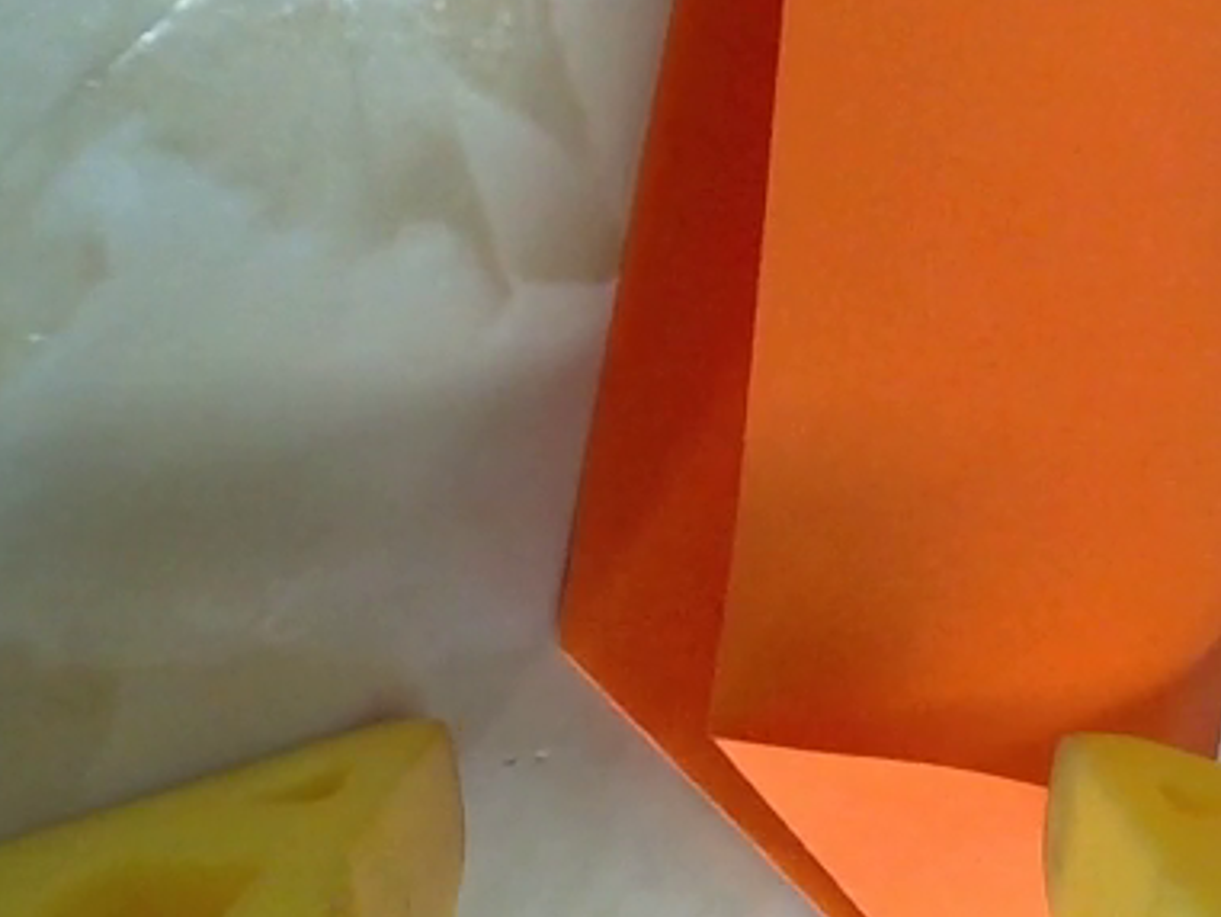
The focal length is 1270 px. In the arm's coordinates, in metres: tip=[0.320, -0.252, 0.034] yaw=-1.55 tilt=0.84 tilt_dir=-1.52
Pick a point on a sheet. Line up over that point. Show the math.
Sheet: at (1023, 193)
Going straight down, the gripper lands at: (749, 787)
Gap right in the image ≈ 0.036 m
Gap up in the image ≈ 0.037 m
Image right, in the arm's axes = (cos(yaw), sin(yaw)) = (cos(-1.55), sin(-1.55)) = (0.021, -1.000)
Image up, in the arm's axes = (-sin(yaw), cos(yaw)) = (1.000, 0.021)
Move = gap right × image right + gap up × image up = 0.036 × (0.021, -1.000) + 0.037 × (1.000, 0.021) = (0.038, -0.035) m
Target = tip + move = (0.320, -0.252) + (0.038, -0.035) = (0.358, -0.287) m
Distance to move = √(0.038² + (-0.035)²) = 0.052 m
Already lined up (within 0.02 m)? 0.052 ≥ 0.02, so no
